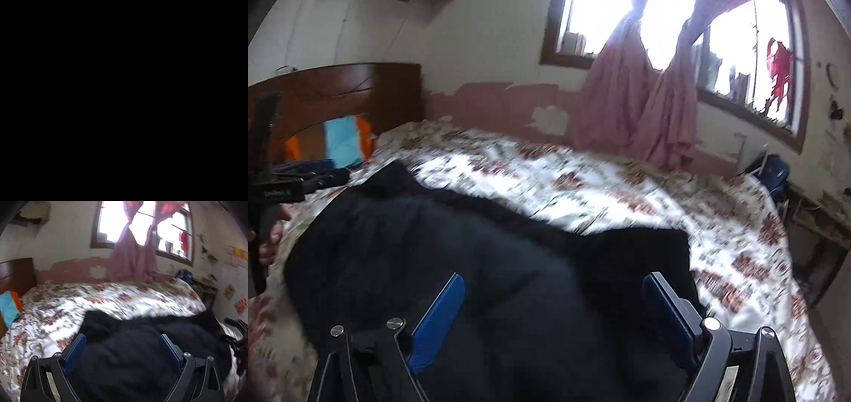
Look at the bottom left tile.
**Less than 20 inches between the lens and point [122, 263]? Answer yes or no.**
No

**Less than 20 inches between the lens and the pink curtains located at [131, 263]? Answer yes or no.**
No

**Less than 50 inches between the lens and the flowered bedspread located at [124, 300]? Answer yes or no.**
Yes

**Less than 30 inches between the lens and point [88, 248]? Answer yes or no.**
No

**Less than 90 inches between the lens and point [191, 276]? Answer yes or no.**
Yes

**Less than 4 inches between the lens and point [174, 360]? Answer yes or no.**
Yes

